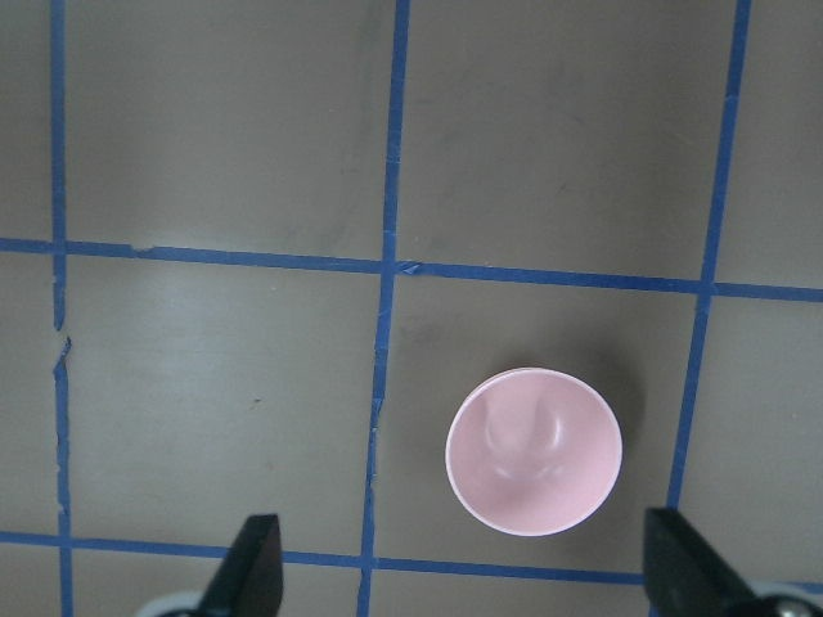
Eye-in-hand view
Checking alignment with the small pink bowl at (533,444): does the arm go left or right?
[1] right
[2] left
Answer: [1]
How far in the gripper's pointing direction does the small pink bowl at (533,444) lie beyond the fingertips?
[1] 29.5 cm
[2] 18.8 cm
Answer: [1]
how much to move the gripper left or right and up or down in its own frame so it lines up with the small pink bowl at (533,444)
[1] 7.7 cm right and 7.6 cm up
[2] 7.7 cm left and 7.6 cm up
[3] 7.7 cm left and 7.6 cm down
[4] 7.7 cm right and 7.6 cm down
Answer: [4]
